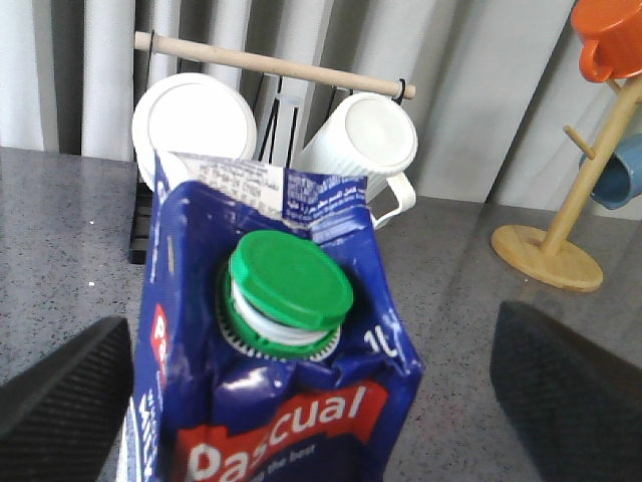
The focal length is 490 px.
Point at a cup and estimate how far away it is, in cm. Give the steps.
Position in the image: (366, 138)
Edges: (326, 122), (409, 183)
Span in pixels = sqrt((409 - 326)^2 + (183 - 122)^2) = 103 px
True span ≈ 8.3 cm
Distance from the camera = focal length * true span / span in pixels = 490 * 8.3 / 103 = 39.5 cm
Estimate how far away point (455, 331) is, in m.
0.435
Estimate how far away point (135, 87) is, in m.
0.542
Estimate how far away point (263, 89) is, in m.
0.522
